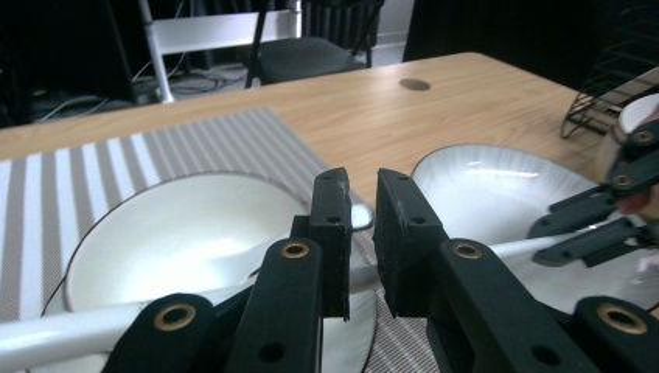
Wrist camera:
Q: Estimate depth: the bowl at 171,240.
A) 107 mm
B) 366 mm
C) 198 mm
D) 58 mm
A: C
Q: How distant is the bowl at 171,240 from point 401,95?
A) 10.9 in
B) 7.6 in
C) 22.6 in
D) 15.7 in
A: D
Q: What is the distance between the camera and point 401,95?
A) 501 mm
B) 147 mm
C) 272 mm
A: A
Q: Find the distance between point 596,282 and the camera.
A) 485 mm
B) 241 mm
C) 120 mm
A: B
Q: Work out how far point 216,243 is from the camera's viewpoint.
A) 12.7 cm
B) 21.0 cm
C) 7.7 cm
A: B
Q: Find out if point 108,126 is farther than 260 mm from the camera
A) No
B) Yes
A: B
